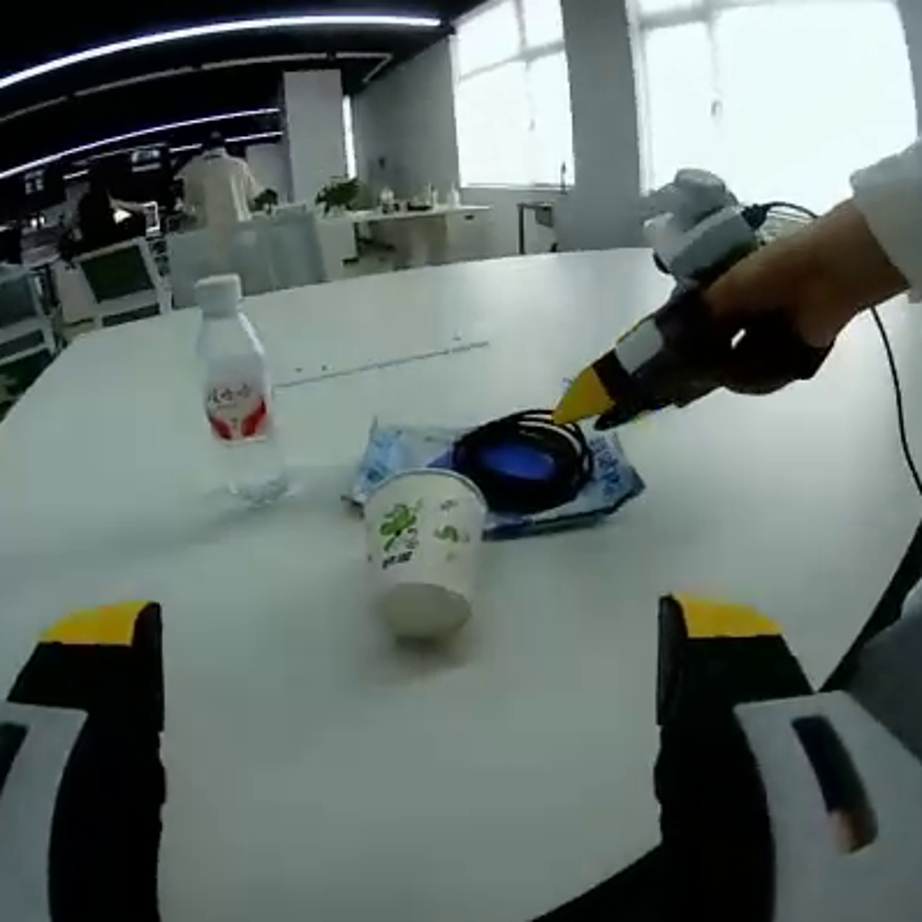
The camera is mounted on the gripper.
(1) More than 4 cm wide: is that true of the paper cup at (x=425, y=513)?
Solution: Yes
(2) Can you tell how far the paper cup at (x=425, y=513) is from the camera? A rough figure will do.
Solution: 10 in
